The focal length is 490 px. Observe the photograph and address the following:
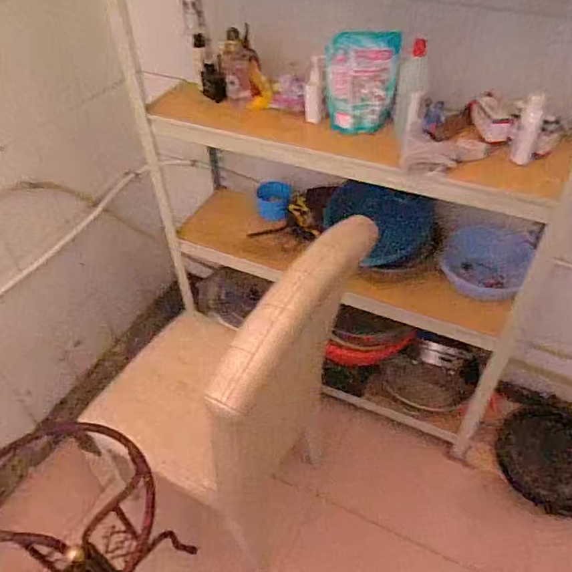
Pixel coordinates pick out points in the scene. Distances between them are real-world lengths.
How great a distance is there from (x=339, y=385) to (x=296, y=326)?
95.3cm

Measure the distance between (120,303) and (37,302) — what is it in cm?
30.1

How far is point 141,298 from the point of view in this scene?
180.3 centimetres

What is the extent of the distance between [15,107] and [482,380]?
55.78 inches

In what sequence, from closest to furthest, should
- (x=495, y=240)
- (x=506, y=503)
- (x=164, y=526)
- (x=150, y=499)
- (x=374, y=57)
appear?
1. (x=150, y=499)
2. (x=374, y=57)
3. (x=495, y=240)
4. (x=164, y=526)
5. (x=506, y=503)

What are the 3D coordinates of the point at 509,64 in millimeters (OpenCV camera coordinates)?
(473, -468, 1047)

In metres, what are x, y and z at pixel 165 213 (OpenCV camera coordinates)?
(-0.341, -0.205, 1.400)

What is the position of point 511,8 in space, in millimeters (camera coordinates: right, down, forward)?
(457, -563, 1004)

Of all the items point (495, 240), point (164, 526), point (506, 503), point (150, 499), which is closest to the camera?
point (150, 499)

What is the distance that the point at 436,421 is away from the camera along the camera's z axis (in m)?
1.516

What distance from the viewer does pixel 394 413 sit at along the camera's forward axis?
1.565 m

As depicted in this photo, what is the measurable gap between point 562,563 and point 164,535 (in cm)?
114.5

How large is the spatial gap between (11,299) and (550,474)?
5.315ft

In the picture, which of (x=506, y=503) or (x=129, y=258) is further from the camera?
(x=129, y=258)

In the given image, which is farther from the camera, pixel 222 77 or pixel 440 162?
pixel 222 77

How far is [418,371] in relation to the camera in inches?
60.03

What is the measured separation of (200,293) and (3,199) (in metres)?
0.664

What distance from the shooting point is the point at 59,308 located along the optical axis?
157.6cm

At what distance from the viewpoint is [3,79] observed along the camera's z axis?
1.217 metres

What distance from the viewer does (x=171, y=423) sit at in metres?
1.206

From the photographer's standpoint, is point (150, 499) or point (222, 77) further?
point (222, 77)

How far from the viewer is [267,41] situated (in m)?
1.214

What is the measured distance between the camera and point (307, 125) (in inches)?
45.00
